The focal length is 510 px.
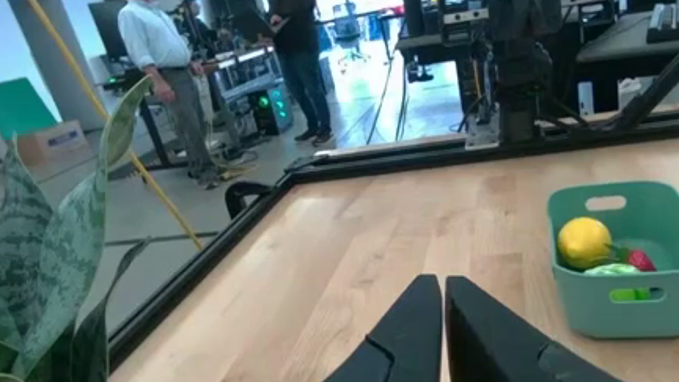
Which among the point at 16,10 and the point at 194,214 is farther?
the point at 16,10

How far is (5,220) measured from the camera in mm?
244

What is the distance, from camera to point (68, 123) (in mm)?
5855

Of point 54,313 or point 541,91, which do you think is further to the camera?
point 541,91

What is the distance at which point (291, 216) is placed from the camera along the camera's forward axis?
2.300 feet

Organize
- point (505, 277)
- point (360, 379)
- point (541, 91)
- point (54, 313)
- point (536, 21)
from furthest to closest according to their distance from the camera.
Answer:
point (541, 91) → point (536, 21) → point (505, 277) → point (54, 313) → point (360, 379)

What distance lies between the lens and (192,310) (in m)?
0.522

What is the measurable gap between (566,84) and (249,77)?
12.885 ft

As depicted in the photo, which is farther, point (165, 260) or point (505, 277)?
point (165, 260)

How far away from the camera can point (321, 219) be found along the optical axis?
26.37 inches

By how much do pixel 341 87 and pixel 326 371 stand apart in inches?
185.54

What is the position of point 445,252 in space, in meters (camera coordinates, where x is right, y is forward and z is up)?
(0.108, 0.506, -0.062)

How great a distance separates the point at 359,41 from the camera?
4.527 m

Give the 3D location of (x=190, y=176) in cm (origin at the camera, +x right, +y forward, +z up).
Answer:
(-116.0, 420.6, 10.7)

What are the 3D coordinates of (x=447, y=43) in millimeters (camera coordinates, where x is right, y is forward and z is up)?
(120, 560, 163)

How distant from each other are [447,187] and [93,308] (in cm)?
53.1

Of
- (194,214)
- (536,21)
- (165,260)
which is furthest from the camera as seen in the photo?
(194,214)

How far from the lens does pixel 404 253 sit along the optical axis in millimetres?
524

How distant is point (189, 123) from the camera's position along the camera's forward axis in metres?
3.802

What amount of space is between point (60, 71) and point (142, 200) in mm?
2653

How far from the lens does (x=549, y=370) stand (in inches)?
2.44

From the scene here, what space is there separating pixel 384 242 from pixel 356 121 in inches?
135.08
